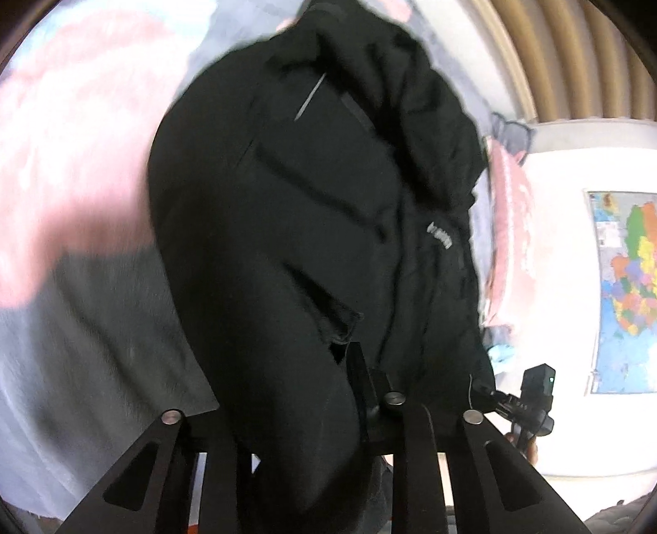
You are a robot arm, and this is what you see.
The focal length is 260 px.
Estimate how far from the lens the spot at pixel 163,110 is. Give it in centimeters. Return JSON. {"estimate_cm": 11.3}
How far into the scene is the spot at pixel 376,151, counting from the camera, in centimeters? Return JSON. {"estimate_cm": 25.8}
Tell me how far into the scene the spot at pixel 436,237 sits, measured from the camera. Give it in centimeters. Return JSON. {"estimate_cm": 33.9}
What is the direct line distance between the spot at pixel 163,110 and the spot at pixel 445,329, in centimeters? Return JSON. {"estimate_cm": 38.6}
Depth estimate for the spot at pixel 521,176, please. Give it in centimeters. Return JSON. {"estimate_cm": 73.1}
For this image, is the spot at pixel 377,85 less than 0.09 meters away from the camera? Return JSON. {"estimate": false}
